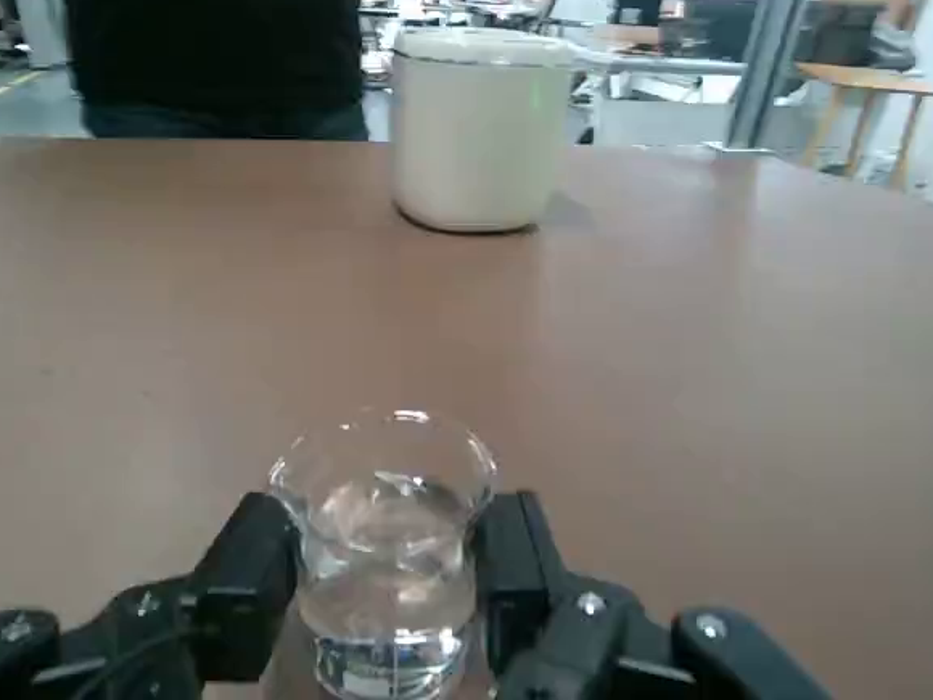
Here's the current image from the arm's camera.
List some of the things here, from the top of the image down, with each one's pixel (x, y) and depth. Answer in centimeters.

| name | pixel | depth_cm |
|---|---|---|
| white desk | [496, 8] | 533.6 |
| white desk | [610, 61] | 218.9 |
| white canister | [478, 116] | 42.8 |

